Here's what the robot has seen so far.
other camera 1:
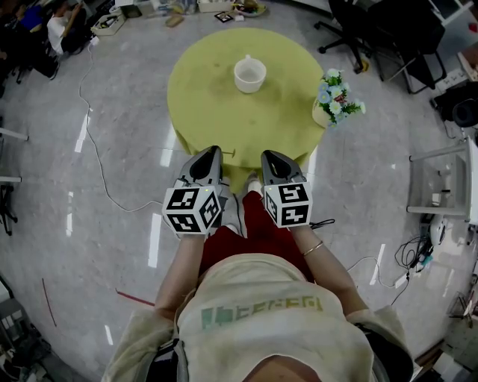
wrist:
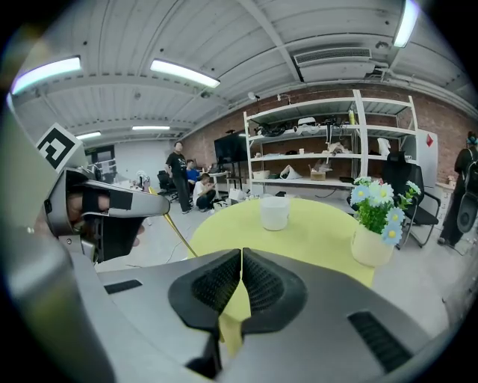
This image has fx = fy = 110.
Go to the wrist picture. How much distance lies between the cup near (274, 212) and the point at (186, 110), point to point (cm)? Approximately 446 centimetres
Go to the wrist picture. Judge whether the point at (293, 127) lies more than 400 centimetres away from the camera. Nope
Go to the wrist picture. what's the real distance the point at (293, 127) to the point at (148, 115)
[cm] Approximately 446 centimetres
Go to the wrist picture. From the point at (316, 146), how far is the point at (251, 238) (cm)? Approximately 261 centimetres
